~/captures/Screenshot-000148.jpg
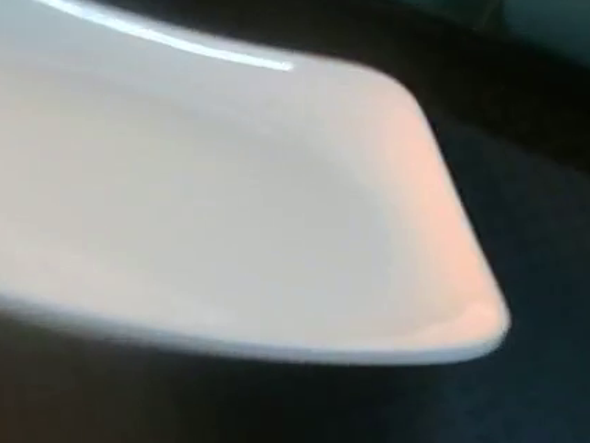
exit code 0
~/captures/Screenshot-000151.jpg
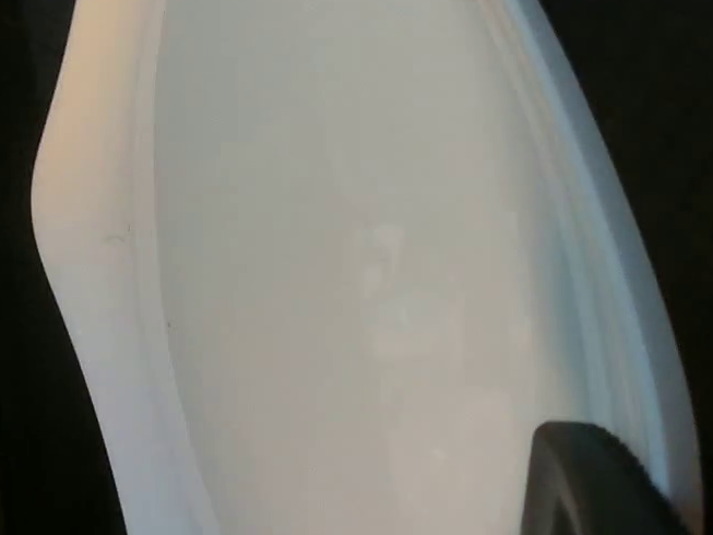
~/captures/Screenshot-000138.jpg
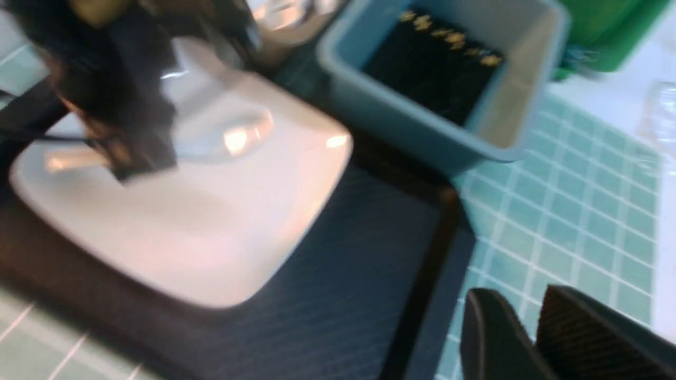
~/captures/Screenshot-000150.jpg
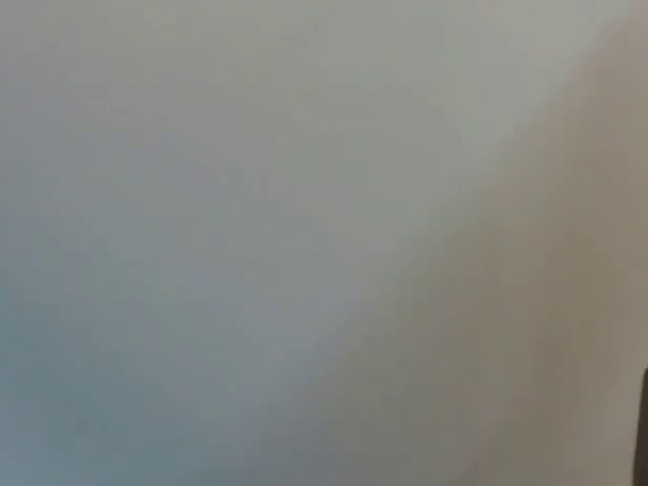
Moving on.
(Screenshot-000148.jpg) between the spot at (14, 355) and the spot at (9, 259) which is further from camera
The spot at (14, 355).
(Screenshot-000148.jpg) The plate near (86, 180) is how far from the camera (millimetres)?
372 mm.
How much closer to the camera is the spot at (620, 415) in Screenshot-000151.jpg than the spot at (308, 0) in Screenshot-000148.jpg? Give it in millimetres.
436 mm.
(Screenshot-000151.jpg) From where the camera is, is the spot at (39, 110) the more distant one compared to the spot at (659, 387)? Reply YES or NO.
YES.
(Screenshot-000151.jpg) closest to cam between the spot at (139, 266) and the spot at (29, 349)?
The spot at (139, 266).
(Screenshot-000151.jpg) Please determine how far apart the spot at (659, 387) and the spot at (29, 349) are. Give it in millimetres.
295 mm.
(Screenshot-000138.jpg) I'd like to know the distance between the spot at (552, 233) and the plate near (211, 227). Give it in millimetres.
373 mm.
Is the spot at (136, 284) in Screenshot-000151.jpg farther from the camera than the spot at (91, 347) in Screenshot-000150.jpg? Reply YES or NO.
YES.
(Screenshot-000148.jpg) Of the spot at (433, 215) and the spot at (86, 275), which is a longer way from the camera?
The spot at (433, 215).
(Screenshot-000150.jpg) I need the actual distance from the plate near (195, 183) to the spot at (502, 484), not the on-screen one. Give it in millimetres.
90 mm.
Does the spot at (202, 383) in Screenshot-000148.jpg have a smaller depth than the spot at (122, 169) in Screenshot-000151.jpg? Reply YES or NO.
NO.
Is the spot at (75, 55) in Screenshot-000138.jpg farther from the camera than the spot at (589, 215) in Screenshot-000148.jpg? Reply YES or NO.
NO.
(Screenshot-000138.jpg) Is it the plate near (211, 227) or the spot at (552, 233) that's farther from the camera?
The spot at (552, 233).
